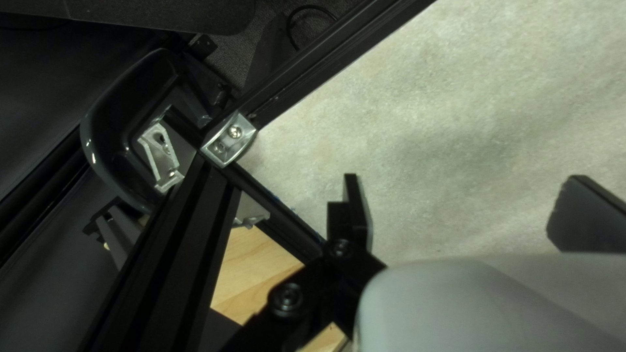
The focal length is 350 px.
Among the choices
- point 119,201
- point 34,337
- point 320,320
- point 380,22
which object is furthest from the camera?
point 34,337

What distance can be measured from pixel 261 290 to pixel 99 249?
31.3cm

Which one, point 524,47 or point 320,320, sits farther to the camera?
point 524,47

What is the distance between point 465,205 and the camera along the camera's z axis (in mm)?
275

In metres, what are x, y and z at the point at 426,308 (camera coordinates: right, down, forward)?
(0.023, 0.027, 0.070)

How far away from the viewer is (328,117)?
22.6 centimetres

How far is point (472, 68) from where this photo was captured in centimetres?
20.7

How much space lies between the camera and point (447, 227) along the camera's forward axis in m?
0.290

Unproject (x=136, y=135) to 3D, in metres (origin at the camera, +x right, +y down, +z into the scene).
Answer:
(-0.121, -0.029, 0.240)

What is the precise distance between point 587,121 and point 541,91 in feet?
0.145

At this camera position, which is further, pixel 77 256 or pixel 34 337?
pixel 77 256

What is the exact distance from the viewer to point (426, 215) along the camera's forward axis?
281 mm

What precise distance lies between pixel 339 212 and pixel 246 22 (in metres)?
0.294

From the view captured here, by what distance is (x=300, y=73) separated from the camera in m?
0.210

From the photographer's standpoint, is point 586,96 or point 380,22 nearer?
point 380,22

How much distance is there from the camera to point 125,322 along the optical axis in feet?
0.435

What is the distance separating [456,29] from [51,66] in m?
0.729

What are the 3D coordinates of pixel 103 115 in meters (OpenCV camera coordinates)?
(-0.136, -0.039, 0.225)

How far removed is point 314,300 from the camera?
0.315ft

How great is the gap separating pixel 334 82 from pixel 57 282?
18.51 inches

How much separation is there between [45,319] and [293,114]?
1.427 ft

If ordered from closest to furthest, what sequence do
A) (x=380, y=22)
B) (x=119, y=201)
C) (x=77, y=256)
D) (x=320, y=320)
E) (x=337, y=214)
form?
(x=320, y=320) → (x=337, y=214) → (x=380, y=22) → (x=119, y=201) → (x=77, y=256)

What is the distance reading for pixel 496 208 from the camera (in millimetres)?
277
